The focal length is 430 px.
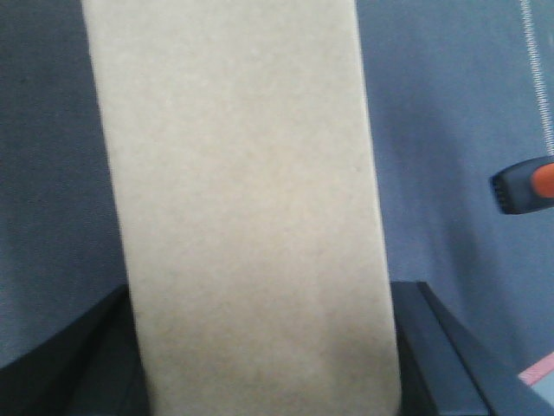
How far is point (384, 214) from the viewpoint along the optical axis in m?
0.397

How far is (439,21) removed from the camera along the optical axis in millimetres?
554

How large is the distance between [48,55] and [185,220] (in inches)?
10.93

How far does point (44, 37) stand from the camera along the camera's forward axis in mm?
299

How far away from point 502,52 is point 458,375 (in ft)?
2.269

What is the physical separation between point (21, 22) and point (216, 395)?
0.306 meters

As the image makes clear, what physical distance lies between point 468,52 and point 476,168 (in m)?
0.162

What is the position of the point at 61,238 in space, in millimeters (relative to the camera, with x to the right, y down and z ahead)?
(-136, 33, 288)

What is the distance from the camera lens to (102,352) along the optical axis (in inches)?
3.09

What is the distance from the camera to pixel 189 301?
0.078 m

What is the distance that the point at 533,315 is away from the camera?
20.20 inches

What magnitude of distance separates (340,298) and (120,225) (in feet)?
0.139

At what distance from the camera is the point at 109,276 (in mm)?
299

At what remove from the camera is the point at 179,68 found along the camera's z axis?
78mm

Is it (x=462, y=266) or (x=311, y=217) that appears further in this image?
(x=462, y=266)

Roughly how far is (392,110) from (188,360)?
1.473 ft

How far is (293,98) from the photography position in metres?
0.078

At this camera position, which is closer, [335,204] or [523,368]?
[335,204]

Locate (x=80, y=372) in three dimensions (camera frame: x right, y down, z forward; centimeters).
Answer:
(-3.1, 3.1, 7.3)

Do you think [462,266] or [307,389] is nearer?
[307,389]

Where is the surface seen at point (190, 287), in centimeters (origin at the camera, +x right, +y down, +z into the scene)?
(-1.4, 1.8, 7.8)
